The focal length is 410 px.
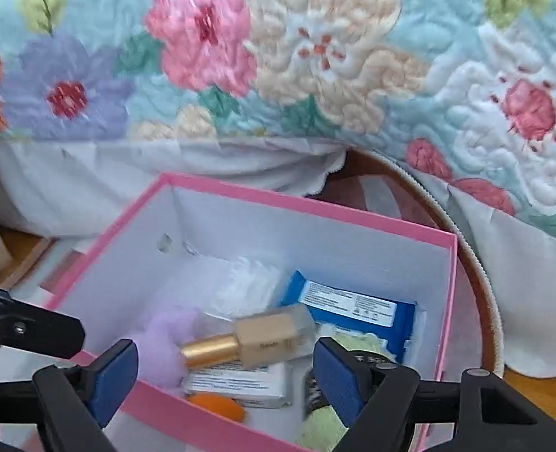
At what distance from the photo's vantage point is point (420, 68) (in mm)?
269

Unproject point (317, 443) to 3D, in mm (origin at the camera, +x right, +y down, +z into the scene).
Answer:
(30, 147, 258)

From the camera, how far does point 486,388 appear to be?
3.21 inches

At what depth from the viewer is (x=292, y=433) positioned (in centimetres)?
31.5

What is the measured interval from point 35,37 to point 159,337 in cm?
34.8

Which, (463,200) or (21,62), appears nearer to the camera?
(463,200)

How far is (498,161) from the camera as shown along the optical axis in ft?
0.911

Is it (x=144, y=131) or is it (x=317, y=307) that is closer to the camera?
(x=317, y=307)

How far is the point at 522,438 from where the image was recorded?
0.195 feet

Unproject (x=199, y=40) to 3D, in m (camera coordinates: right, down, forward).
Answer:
(-0.076, -0.193, 0.397)

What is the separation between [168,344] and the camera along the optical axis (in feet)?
1.141

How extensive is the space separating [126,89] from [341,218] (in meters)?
0.278

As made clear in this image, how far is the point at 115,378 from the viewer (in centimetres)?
10.4

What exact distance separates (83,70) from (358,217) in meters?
0.333

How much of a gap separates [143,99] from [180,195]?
0.125 m

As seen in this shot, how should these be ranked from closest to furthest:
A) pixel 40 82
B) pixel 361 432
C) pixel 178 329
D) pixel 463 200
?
pixel 361 432
pixel 463 200
pixel 178 329
pixel 40 82

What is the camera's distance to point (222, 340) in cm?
33.8

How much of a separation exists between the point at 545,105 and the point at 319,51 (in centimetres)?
17.4

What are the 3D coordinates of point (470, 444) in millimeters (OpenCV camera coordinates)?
(35, 37, 60)

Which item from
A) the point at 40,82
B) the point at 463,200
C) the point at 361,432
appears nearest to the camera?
the point at 361,432

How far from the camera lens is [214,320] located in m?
0.380

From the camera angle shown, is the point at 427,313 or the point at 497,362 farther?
the point at 427,313

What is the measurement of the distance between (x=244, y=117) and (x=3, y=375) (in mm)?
376
